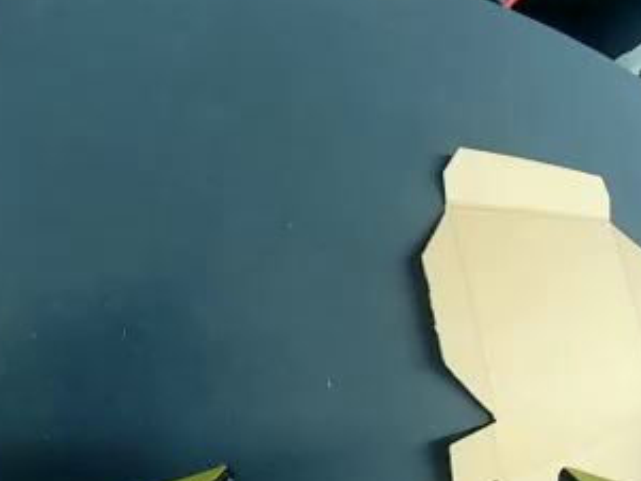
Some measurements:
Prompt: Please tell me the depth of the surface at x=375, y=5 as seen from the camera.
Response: 34.9 cm

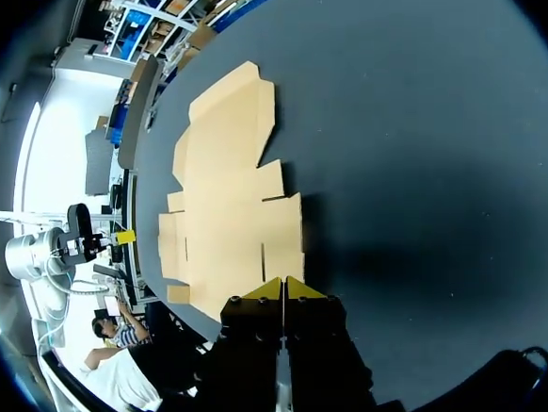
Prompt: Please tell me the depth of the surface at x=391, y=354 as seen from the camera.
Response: 12.0 cm

